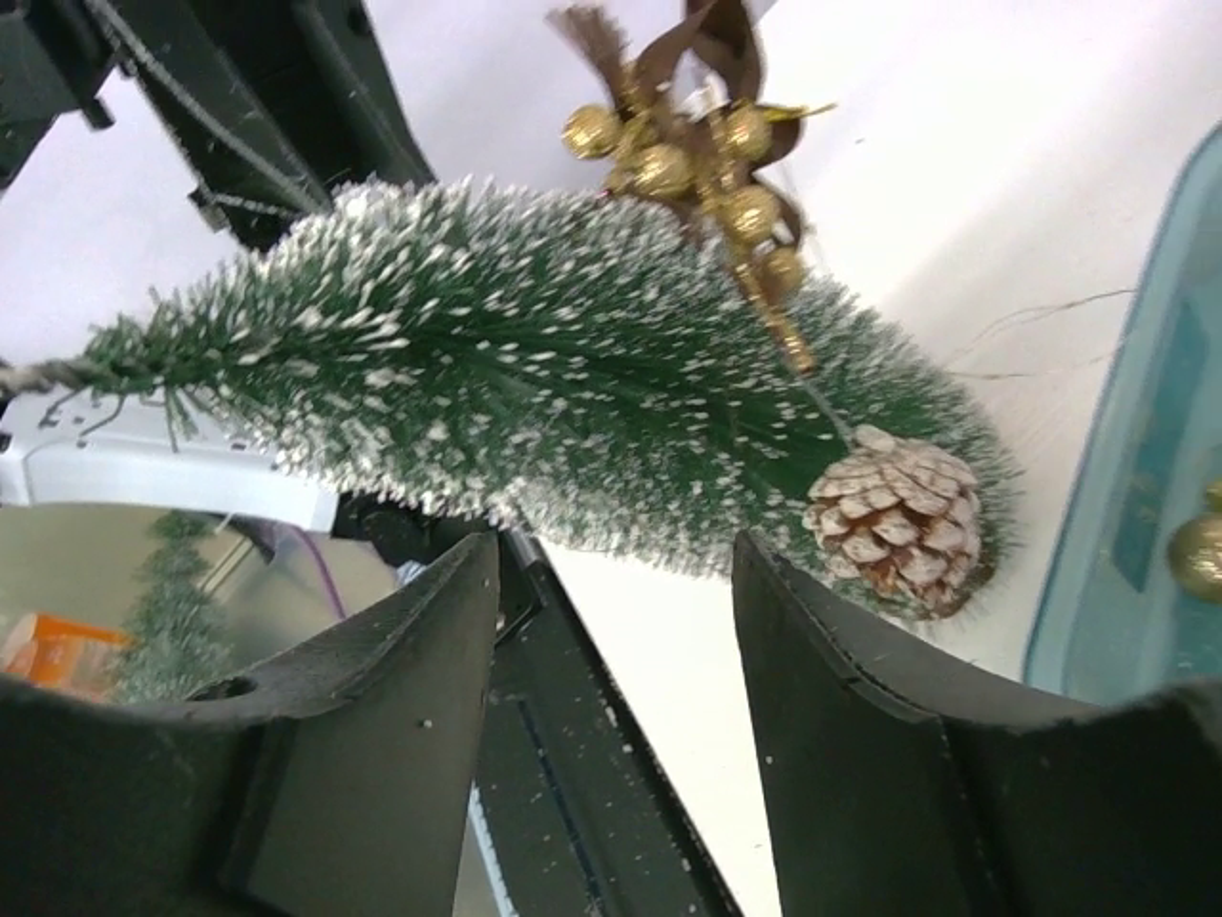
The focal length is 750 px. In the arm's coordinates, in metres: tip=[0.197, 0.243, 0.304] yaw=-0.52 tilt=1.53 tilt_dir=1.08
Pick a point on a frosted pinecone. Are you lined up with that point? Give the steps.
Frosted pinecone: pixel (894, 516)
Where the gripper would land if lowered vertically: (982, 804)
Offset right in the picture ≈ 0.028 m (as if seen from straight overhead; perspective puts the point's pixel left of the landing spot)
Offset up in the picture ≈ 0.061 m
Picture right, in the arm's axes = (cos(yaw), sin(yaw)) = (cos(-0.52), sin(-0.52)) = (0.868, -0.497)
Picture up, in the arm's axes = (-sin(yaw), cos(yaw)) = (0.497, 0.868)
Move = offset right × picture right + offset up × picture up = 0.028 × (0.868, -0.497) + 0.061 × (0.497, 0.868) = (0.055, 0.039) m
Target = tip + move = (0.197, 0.243) + (0.055, 0.039) = (0.252, 0.282) m
Distance to move = √(0.055² + 0.039²) = 0.067 m
Lined up (within 0.02 m)? 0.067 ≥ 0.02, so no
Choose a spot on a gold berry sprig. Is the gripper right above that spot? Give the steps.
Gold berry sprig: pixel (688, 153)
Where the gripper would land if lowered vertically: (982, 804)
Offset right in the picture ≈ 0.029 m (as if seen from straight overhead; perspective puts the point's pixel left of the landing spot)
Offset up in the picture ≈ 0.104 m
Picture right, in the arm's axes = (cos(yaw), sin(yaw)) = (cos(-0.52), sin(-0.52)) = (0.868, -0.497)
Picture up, in the arm's axes = (-sin(yaw), cos(yaw)) = (0.497, 0.868)
Move = offset right × picture right + offset up × picture up = 0.029 × (0.868, -0.497) + 0.104 × (0.497, 0.868) = (0.077, 0.076) m
Target = tip + move = (0.197, 0.243) + (0.077, 0.076) = (0.274, 0.319) m
Distance to move = √(0.077² + 0.076²) = 0.108 m
Lined up (within 0.02 m)? 0.108 ≥ 0.02, so no
